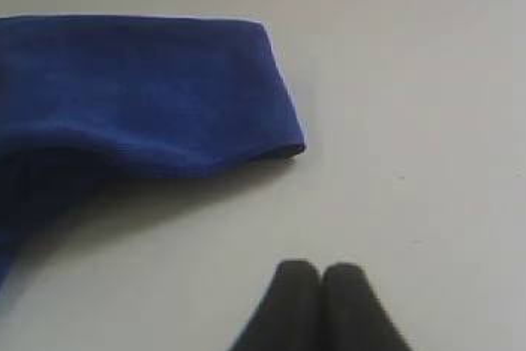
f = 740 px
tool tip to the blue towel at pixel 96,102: 28 centimetres
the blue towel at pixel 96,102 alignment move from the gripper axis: left: 11 centimetres / down: 5 centimetres
